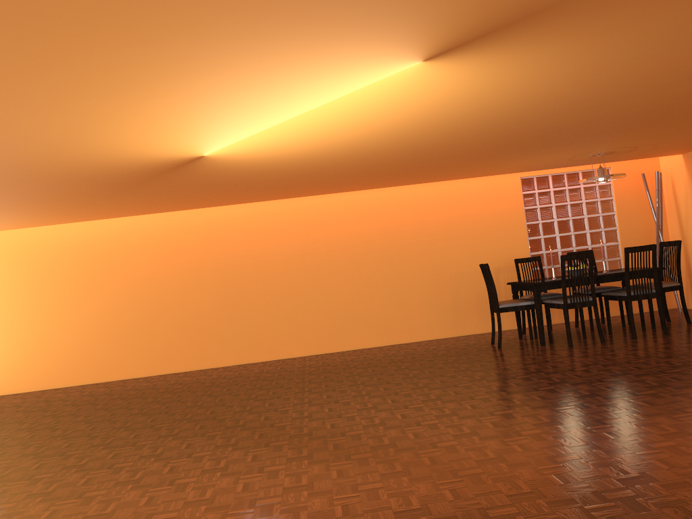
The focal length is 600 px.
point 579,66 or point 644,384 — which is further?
point 644,384

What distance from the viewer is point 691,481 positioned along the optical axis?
2140 millimetres

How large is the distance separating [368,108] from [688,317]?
4.29 m

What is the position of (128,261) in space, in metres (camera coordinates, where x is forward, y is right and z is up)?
(6.58, -2.39, -0.03)

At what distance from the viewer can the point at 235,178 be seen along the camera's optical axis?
4.71m

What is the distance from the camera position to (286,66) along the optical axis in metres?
2.34

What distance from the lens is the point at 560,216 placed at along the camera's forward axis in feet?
22.7

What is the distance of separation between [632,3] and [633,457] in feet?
5.74

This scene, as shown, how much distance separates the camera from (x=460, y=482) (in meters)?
2.39

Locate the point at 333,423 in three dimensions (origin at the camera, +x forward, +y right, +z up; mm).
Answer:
(3569, -74, -976)

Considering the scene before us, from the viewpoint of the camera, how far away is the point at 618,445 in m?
2.60

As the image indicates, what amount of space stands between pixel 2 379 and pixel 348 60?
19.4 feet

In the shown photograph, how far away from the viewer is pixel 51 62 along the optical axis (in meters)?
2.03

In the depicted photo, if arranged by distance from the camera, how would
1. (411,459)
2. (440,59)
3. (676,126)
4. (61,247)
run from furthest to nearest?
(61,247) → (676,126) → (411,459) → (440,59)

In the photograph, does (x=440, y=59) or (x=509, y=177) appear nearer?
(x=440, y=59)

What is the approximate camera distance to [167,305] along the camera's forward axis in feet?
21.6

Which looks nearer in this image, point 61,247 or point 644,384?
point 644,384

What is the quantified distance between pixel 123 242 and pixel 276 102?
172 inches

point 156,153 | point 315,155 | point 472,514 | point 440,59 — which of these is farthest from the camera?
point 315,155

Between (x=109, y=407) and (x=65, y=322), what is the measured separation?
195cm

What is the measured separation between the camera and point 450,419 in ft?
11.0

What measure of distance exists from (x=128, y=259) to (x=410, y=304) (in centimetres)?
317

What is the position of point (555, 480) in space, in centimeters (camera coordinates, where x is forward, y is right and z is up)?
(229, 80, -85)
